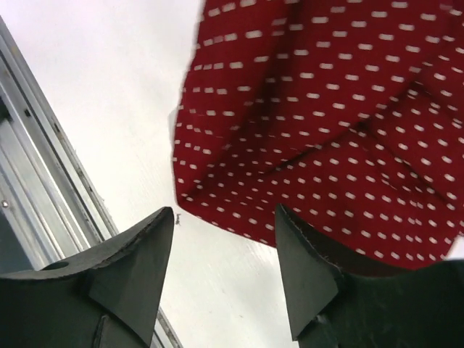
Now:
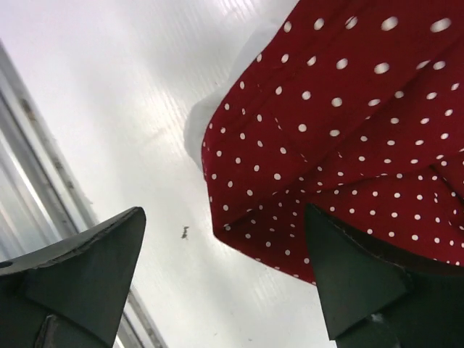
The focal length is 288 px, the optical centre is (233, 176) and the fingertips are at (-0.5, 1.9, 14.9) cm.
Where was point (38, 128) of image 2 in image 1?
[65, 145]
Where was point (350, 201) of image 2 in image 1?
[300, 171]
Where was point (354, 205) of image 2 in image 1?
[303, 175]
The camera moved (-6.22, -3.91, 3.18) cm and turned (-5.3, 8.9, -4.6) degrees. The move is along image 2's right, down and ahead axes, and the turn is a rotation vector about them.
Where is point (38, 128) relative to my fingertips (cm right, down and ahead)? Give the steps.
In image 1: (65, 145)
Lens distortion: small
Corrected for the turn = (65, 145) rotated by (5.3, -8.9, 4.6) degrees = (-1, 95)
Parallax in x = -1 - 38 = -39 px
Pixels from centre = -1 - 233 = -234 px
Depth = (focal length × move right - pixels from centre × move ahead) / parallax = (288 × (-6.22) - (-234) × 3.18) / (-39) = (-1791.36 - (-744.12)) / (-39) = -1047.24 / (-39) = 26.9 cm
Right of the camera ≈ -18.5 cm
Down from the camera ≈ -4.5 cm
From the fingertips = (right, down, depth) - fingertips = (-18.5, -4.5, 26.9) - (-0.5, 1.9, 14.9) = (-18.0, -6.4, 12.0) cm
Between the fingers? no
